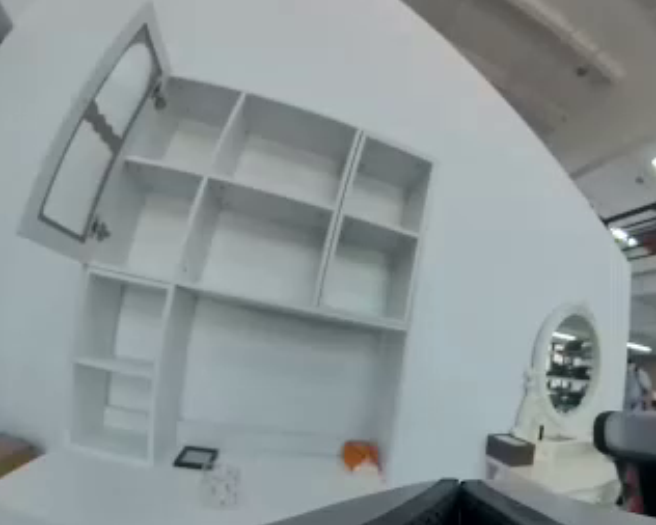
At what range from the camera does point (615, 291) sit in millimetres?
1497

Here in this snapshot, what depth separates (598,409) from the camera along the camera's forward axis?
4.027ft

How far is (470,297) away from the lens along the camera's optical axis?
4.228 feet

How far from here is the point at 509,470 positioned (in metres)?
0.933

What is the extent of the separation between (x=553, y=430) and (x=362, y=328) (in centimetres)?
109.7

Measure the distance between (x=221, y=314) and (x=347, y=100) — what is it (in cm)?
103.3

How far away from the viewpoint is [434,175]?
1.102 m

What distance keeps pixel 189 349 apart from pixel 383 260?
0.769 metres

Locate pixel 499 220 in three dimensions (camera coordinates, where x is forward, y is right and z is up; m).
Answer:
(1.421, 0.828, 0.241)

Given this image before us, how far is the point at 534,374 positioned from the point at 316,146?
143.1 centimetres

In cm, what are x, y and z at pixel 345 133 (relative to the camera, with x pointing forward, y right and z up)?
(114.1, 4.4, 45.8)

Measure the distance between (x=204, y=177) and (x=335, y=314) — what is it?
1.835 feet

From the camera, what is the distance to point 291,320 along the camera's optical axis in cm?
116.4

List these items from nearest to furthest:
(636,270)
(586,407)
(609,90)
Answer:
(586,407) < (636,270) < (609,90)

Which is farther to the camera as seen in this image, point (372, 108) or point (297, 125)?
point (372, 108)

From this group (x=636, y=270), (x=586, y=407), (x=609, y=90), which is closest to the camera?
(x=586, y=407)

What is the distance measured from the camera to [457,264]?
4.324 feet

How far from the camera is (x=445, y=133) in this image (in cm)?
147.9

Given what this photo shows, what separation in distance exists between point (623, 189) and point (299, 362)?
5.081 metres

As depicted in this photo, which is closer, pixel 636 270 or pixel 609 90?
pixel 636 270

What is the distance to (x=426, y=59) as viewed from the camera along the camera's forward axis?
1584 millimetres

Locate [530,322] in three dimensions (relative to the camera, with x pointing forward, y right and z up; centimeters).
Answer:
(131.9, 99.4, -27.8)
